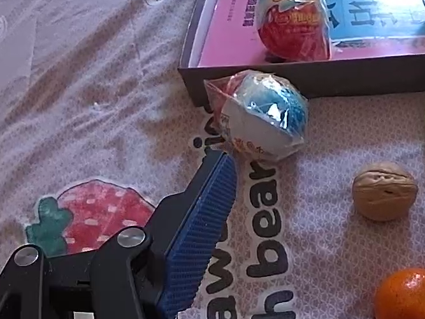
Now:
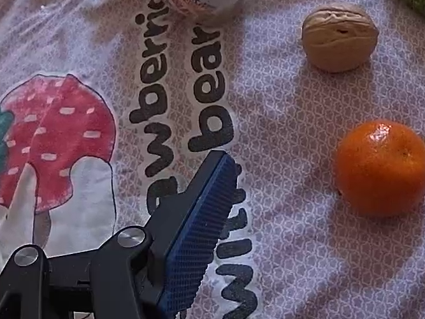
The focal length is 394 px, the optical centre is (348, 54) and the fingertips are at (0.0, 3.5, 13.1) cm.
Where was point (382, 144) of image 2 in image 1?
[416, 292]
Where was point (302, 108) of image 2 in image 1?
[348, 250]
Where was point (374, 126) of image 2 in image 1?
[410, 275]
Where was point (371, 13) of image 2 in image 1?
[412, 166]
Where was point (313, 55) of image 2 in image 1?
[360, 206]
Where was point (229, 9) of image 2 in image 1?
[287, 156]
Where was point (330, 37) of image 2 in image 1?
[378, 196]
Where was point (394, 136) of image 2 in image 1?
out of view
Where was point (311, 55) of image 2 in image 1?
[358, 205]
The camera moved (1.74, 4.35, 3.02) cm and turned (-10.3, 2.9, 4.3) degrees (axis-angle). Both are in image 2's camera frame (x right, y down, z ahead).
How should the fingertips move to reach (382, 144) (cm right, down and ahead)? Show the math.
Same point in image 1: (416, 292)
Lens distortion: too large to triangulate
Depth ≈ 14.5 cm
Right of the camera = (x − centre x) × depth / focal length = (382 − 348) × 14.5 / 394 = 1.3 cm
Down from the camera = (y − centre y) × depth / focal length = (144 − 54) × 14.5 / 394 = 3.3 cm
Offset = (right, down, depth) − fingertips = (1.3, 3.3, 14.5) − (0.0, 3.5, 13.1) = (1.3, -0.2, 1.4) cm
Would closing now pinch that exact spot? maybe
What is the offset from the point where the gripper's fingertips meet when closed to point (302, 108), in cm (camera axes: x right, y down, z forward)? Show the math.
Same point in image 1: (348, 250)
Lens distortion: too large to triangulate
Depth ≈ 17.7 cm
Right of the camera = (x − centre x) × depth / focal length = (302 − 348) × 17.7 / 394 = -2.1 cm
Down from the camera = (y − centre y) × depth / focal length = (108 − 54) × 17.7 / 394 = 2.4 cm
Offset = (right, down, depth) − fingertips = (-2.1, 2.4, 17.7) − (0.0, 3.5, 13.1) = (-2.1, -1.1, 4.6) cm
Would closing now pinch that exact spot? no
